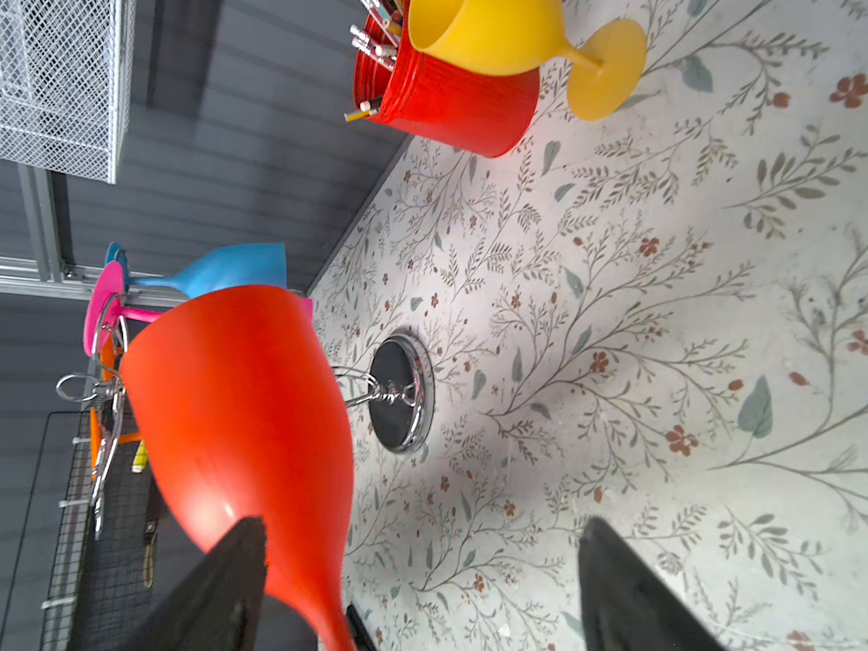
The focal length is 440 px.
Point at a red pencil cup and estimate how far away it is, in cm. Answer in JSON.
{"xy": [446, 104], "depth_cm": 39.7}
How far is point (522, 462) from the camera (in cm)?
40.7
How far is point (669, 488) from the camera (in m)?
0.293
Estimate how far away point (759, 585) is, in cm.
24.7
